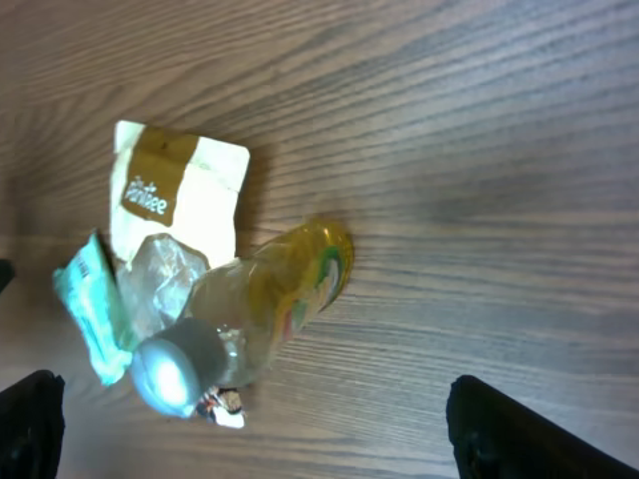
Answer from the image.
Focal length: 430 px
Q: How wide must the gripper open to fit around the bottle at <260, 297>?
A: Just about 4.8 centimeters.
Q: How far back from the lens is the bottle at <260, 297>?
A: It's roughly 19.2 centimeters from the lens.
